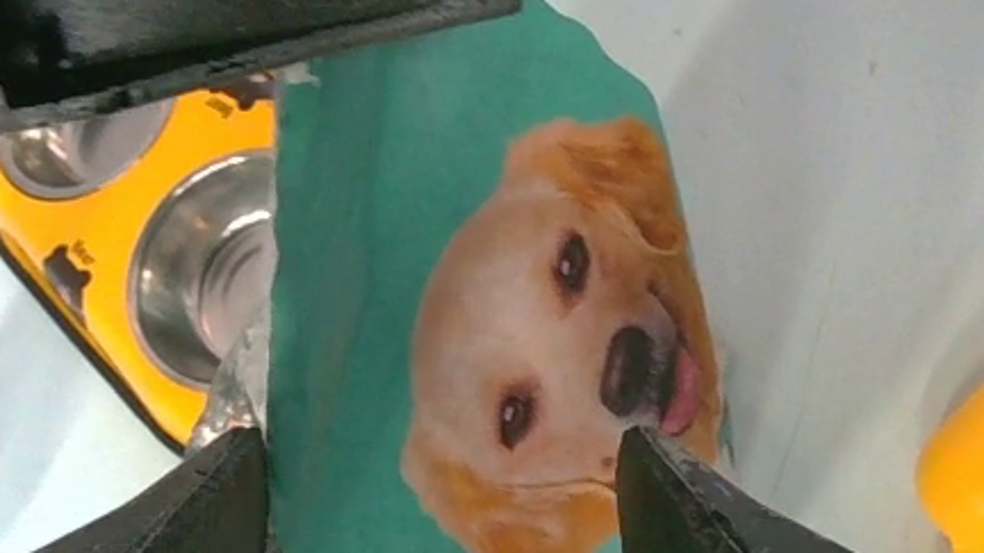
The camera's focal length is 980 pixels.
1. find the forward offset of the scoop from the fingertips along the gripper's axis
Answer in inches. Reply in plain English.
Ignoring sideways offset, the scoop is ahead of the fingertips along the gripper's pointing direction by 5.2 inches.
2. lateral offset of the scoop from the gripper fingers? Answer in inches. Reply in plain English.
The left/right displacement of the scoop relative to the tool tip is 8.5 inches to the right.
